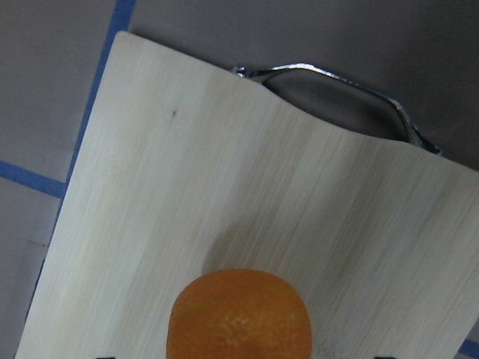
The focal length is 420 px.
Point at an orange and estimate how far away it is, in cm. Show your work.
Location: (240, 347)
Endpoints: (166, 351), (311, 351)
Apparent span = 311 - 166 = 145 px
Real span ≈ 6.7 cm
Depth = focal length · real span / apparent span = 420 · 6.7 / 145 = 19.4 cm
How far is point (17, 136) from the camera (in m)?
0.249
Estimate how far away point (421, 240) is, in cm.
22.8
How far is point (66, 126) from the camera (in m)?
0.244
